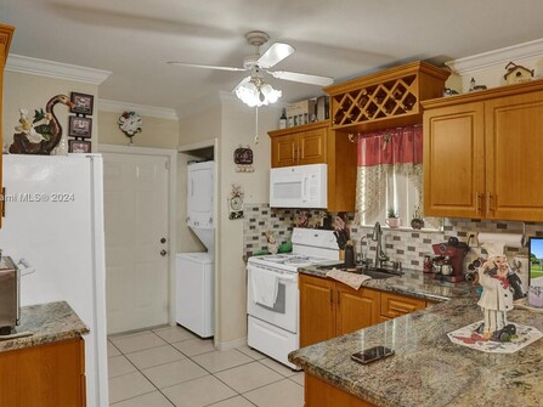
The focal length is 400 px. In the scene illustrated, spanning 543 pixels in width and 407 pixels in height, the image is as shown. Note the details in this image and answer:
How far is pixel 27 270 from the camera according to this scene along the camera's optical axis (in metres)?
2.44

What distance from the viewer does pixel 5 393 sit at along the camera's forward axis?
1918mm

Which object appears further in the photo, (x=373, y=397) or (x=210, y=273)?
(x=210, y=273)

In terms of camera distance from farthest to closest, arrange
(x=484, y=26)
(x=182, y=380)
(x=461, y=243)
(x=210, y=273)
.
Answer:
(x=210, y=273)
(x=182, y=380)
(x=461, y=243)
(x=484, y=26)

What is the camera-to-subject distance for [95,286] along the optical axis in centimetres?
272

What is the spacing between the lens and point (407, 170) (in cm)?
345

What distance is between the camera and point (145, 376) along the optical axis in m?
3.65

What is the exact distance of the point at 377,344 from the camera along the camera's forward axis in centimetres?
165

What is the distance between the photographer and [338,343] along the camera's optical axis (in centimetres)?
168

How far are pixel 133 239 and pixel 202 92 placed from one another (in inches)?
74.9

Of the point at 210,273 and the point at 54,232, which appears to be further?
the point at 210,273

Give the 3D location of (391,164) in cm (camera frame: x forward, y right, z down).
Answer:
(355, 108, -35)

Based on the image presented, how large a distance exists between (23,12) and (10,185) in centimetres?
99

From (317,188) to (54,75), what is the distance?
2353 millimetres

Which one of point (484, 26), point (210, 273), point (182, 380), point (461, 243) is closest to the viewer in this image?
point (484, 26)

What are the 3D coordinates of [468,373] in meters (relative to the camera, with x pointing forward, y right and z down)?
(1.35, 0.68, 0.59)

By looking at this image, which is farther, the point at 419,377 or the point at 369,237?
the point at 369,237

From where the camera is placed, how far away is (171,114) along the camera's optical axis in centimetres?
503

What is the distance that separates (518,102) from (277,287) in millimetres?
2453

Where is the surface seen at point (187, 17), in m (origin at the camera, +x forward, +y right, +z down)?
(2.39, -0.48, -1.08)

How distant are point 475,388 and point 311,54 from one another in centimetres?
241

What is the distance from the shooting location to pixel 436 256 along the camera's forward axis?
3.06 m

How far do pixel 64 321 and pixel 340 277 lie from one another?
1.87 m
